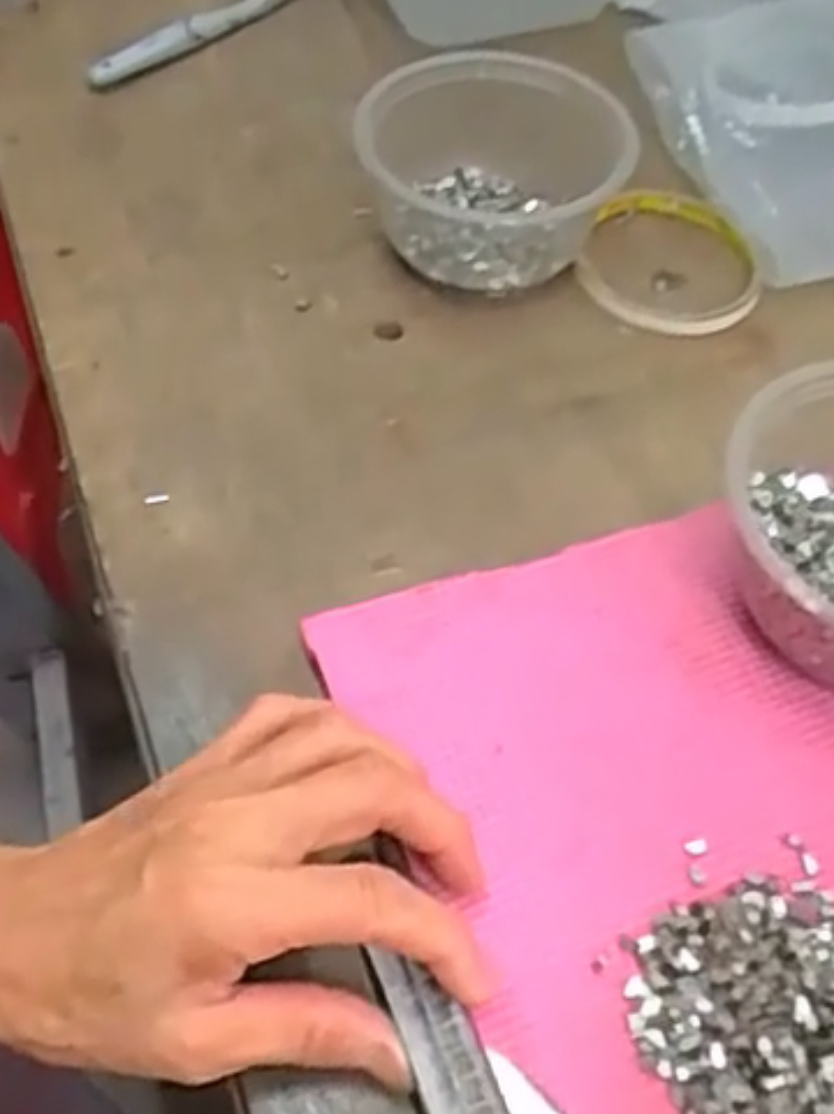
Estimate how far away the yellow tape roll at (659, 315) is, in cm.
57.7
